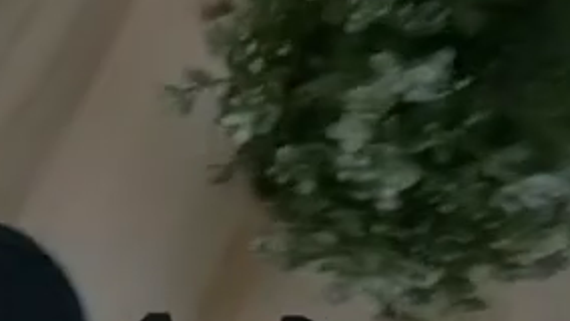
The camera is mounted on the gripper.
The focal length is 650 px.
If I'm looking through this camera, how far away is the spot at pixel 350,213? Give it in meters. 0.242m
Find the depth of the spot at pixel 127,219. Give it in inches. 13.6in
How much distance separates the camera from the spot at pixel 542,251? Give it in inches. 10.0in
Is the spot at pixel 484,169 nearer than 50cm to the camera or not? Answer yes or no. yes
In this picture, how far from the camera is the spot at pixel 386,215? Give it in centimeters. 23.3cm
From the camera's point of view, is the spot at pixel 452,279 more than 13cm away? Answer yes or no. yes
